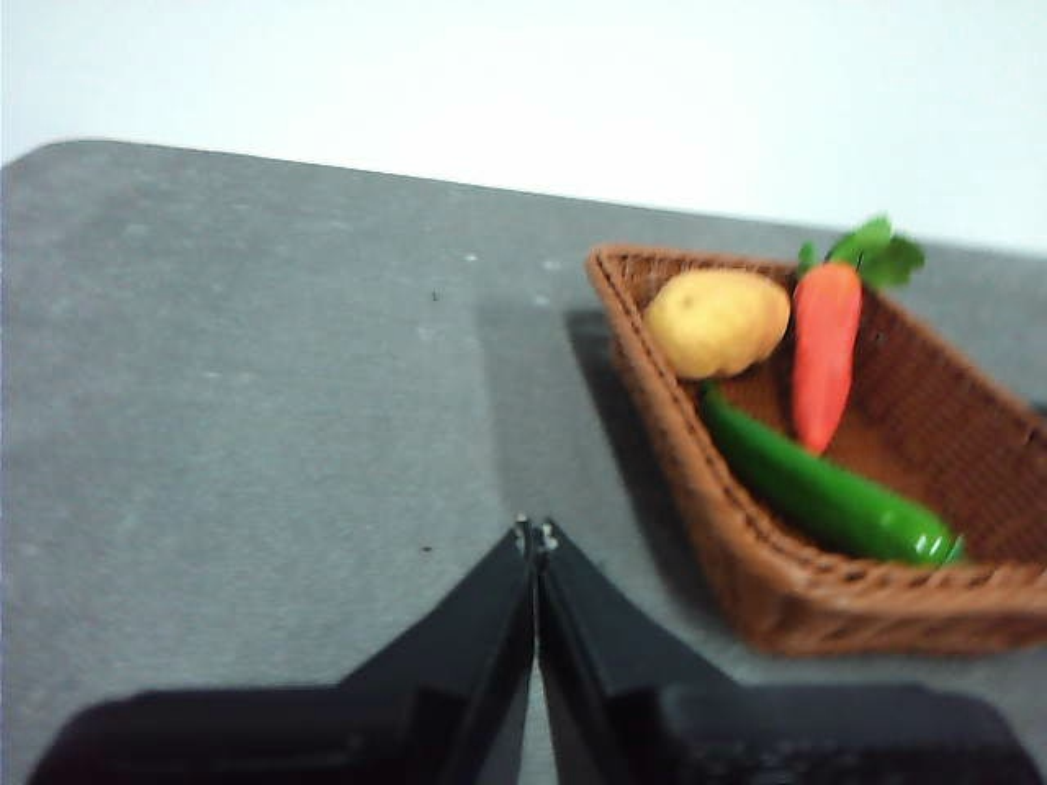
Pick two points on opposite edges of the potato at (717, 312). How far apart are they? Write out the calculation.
Real size ≈ 6.4 cm
Edges: (717, 269), (717, 376)
Size in the image = 376 - 269 = 107 px
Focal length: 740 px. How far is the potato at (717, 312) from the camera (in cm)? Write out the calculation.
Distance from the camera = focal length * real size / size in the image = 740 * 6.4 / 107 = 44.3 cm
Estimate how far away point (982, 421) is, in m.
0.367
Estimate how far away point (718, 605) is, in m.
0.297
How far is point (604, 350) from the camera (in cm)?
47.6
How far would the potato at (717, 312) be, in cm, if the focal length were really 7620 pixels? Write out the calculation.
Distance from the camera = focal length * real size / size in the image = 7620 * 6.4 / 107 = 455.8 cm
